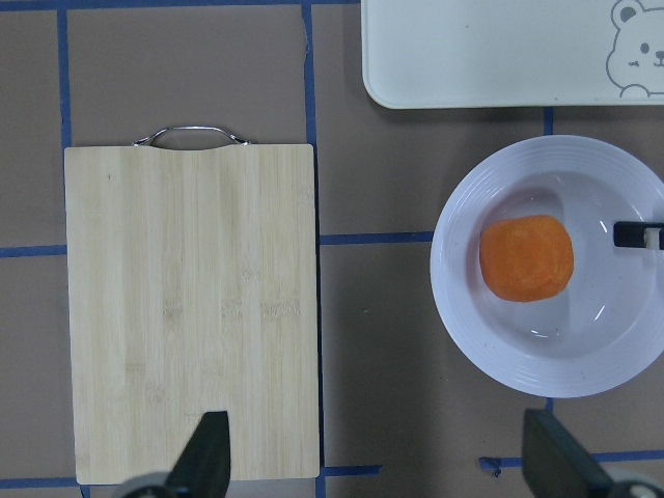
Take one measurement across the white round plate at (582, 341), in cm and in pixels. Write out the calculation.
Actual size ≈ 24.8 cm
Edge pixels: (547, 136), (547, 395)
Size in pixels = 395 − 136 = 259 px
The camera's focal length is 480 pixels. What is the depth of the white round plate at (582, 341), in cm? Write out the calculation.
Depth = focal length × actual size / size in pixels = 480 × 24.8 / 259 = 46.0 cm
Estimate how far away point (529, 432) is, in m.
0.14
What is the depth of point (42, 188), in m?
0.47
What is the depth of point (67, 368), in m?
0.47
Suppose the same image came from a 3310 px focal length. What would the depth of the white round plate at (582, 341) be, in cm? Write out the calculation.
Depth = focal length × actual size / size in pixels = 3310 × 24.8 / 259 = 316.9 cm
